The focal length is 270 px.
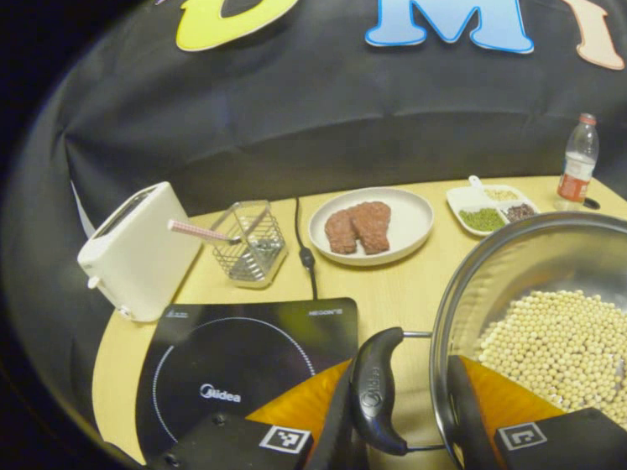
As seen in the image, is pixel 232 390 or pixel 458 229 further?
pixel 458 229

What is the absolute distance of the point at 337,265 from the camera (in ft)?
1.386

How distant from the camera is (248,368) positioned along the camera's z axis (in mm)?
246

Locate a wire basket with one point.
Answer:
[251,232]

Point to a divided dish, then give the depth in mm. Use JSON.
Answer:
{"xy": [491, 207], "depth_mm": 413}

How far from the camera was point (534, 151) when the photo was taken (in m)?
0.450

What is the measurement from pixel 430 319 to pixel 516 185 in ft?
1.509

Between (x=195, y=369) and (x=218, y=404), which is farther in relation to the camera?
(x=195, y=369)

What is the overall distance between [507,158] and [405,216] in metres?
0.319

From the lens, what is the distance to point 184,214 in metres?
0.531

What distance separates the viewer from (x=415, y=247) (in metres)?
0.378

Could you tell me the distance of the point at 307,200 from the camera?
62.9 centimetres

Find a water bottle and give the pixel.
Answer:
(577, 165)

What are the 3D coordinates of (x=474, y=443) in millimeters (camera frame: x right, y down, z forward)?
(43, 77, 48)

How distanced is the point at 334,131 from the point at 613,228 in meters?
0.517

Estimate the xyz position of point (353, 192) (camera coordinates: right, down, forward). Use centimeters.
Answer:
(7.9, -9.8, 53.8)

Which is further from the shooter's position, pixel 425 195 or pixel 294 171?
pixel 294 171

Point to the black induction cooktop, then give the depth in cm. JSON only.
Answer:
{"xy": [240, 362], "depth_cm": 25.3}

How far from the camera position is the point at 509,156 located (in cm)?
47.7

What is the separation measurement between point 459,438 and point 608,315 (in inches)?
9.05

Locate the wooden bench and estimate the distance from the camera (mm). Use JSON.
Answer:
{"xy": [383, 295], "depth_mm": 343}

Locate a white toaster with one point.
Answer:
(134, 253)

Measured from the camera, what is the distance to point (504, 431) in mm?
45
